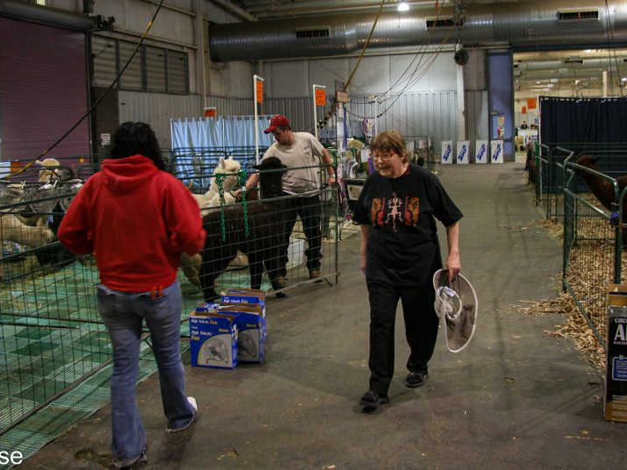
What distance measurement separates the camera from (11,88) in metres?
13.5

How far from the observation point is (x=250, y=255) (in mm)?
5752

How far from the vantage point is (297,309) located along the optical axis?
5533mm

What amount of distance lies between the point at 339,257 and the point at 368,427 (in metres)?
4.60

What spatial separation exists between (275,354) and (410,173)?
1800 millimetres

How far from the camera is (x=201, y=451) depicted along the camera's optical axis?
304cm

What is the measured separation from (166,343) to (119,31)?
53.0ft

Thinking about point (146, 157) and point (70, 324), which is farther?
point (70, 324)

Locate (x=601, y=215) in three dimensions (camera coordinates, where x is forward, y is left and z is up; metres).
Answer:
(4.35, -2.14, 0.14)

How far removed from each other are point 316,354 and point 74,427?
5.77ft

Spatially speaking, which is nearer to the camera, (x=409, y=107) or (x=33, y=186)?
(x=33, y=186)

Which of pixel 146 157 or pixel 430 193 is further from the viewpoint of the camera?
pixel 430 193

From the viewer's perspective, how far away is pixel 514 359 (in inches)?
165

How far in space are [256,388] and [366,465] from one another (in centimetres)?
115

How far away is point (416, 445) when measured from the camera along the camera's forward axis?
3.04 meters

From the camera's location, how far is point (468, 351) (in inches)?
173

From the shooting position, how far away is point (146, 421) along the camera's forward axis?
3391mm

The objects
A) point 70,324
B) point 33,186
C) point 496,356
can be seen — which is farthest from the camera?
point 33,186

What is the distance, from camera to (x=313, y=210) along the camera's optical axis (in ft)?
20.6

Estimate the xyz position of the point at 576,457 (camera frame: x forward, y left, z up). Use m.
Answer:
(2.89, -1.30, -1.10)

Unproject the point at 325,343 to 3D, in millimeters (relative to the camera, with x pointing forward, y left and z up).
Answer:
(4615, -97, -861)

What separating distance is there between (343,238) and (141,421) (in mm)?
6212

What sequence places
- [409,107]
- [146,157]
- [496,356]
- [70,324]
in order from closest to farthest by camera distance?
[146,157] < [496,356] < [70,324] < [409,107]
